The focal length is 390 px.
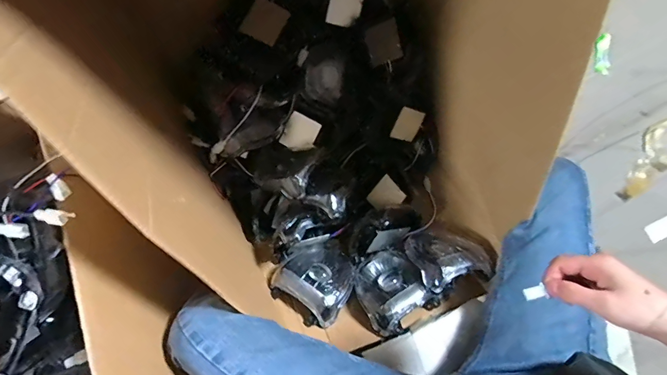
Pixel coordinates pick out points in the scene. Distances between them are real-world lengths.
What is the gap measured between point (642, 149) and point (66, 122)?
118.3 centimetres

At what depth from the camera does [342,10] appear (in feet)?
2.405

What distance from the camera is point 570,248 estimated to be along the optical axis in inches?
20.92

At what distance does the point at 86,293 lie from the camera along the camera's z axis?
1.310 feet

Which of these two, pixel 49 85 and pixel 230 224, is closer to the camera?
pixel 49 85

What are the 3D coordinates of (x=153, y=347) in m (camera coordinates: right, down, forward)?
(-0.208, 0.186, 0.446)

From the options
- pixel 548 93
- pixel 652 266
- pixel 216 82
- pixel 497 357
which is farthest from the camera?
pixel 652 266

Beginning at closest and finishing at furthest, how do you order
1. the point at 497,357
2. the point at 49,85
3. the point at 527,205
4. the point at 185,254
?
the point at 49,85, the point at 185,254, the point at 497,357, the point at 527,205

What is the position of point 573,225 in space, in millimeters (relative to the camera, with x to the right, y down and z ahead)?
(327, 52, 525)

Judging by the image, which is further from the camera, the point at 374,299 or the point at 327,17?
the point at 327,17

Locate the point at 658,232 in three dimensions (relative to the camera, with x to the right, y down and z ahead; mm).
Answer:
(779, 108, 924)

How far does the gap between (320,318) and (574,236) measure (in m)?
0.397

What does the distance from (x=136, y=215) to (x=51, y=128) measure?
9.8 cm

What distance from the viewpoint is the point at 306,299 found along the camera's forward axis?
2.086 ft

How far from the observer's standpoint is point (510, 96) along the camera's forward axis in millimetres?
537

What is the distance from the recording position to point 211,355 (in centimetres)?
43.0

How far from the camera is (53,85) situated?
295mm

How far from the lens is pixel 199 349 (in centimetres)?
43.0

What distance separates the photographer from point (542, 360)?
495 millimetres

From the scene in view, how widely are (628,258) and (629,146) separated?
0.931 ft

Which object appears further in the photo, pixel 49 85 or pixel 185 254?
pixel 185 254

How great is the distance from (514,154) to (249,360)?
18.06 inches

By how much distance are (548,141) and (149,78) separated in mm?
627
